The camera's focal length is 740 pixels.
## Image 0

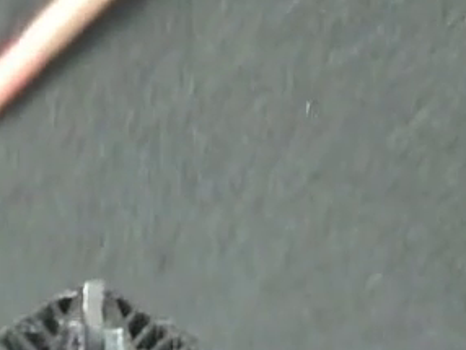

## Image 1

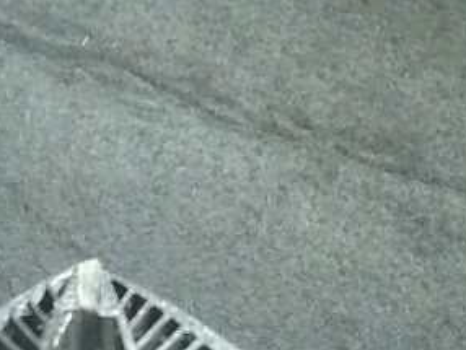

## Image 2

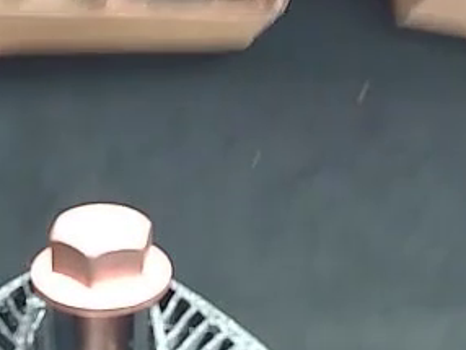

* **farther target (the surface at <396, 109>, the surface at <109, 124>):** The surface at <396, 109>
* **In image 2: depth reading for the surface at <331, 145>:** 40.2 cm
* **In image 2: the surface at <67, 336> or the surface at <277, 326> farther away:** The surface at <277, 326>
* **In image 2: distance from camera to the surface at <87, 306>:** 11.2 cm
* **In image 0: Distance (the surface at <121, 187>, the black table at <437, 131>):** 7.8 cm
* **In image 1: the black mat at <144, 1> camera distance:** 19.8 cm
